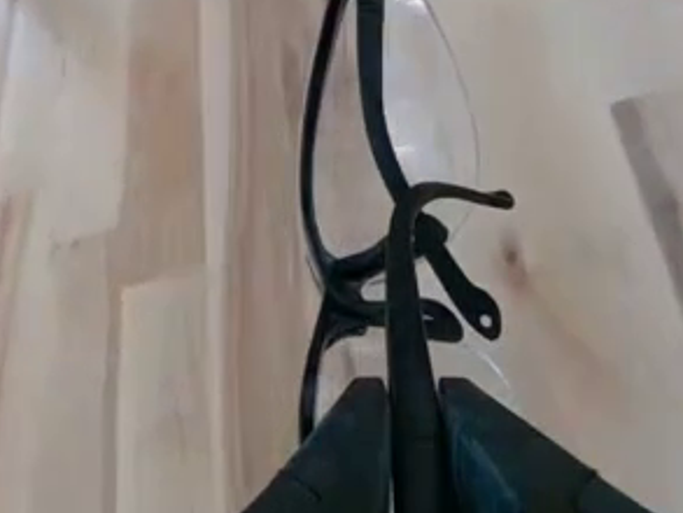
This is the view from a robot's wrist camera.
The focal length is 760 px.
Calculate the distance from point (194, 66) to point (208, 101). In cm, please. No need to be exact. 3 centimetres
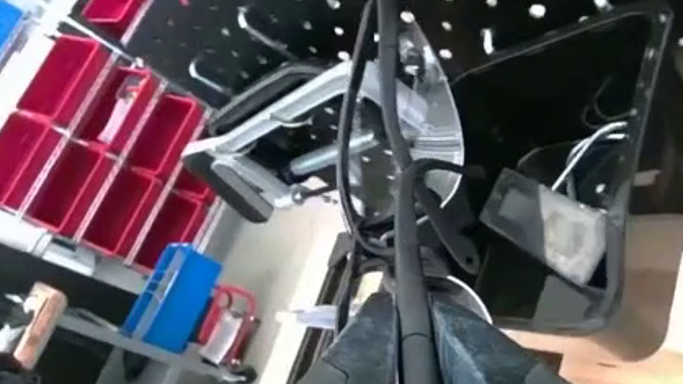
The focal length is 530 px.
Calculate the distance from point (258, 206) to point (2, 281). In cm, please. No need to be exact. 389 centimetres
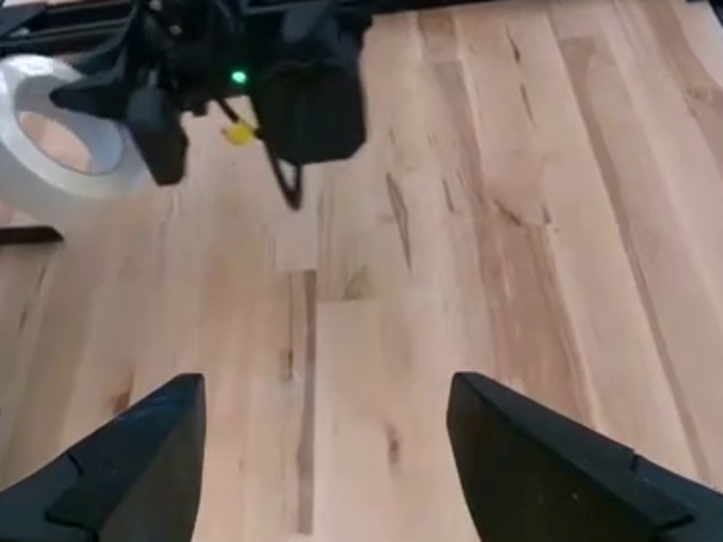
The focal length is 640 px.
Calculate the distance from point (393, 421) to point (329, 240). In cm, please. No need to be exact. 16 centimetres
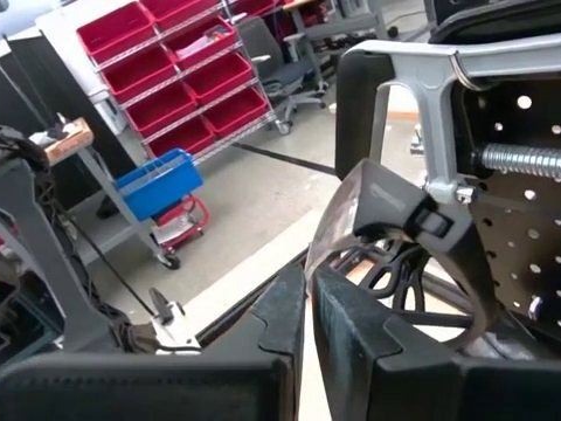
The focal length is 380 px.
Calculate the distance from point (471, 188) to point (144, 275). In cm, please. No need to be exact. 253 centimetres
